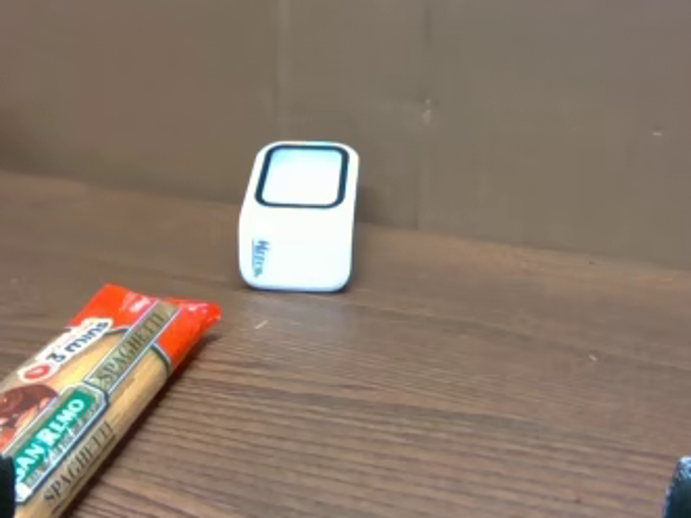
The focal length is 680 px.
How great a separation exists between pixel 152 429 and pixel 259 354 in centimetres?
9.4

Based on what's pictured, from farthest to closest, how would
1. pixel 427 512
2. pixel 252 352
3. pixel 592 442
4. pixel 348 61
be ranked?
1. pixel 348 61
2. pixel 252 352
3. pixel 592 442
4. pixel 427 512

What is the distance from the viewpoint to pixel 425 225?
2.168ft

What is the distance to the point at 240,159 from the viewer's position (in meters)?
0.705

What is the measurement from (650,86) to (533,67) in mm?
93

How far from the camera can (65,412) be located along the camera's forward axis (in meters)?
0.334

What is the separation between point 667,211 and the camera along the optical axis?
57.6cm

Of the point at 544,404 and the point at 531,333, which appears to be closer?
the point at 544,404

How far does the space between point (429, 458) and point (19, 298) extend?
13.67 inches

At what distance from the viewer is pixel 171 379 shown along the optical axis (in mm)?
434

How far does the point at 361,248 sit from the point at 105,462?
316 millimetres

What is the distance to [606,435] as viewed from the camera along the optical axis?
0.390 m

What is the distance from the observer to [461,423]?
1.305 ft

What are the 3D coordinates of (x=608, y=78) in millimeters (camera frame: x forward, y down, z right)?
(548, -147, 214)

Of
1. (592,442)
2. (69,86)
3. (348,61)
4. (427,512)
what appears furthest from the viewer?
(69,86)

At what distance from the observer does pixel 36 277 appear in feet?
1.832

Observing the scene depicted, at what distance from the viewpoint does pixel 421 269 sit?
0.580 metres

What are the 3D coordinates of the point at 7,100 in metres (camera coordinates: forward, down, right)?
(0.790, -0.188, -0.403)

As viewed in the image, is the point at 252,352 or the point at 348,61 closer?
the point at 252,352

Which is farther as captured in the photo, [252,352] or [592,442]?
[252,352]

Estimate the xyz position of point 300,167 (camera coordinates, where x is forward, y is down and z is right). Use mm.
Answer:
(564, -77, -38)

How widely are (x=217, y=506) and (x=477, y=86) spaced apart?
41.2 centimetres

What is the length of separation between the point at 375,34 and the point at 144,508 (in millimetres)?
438
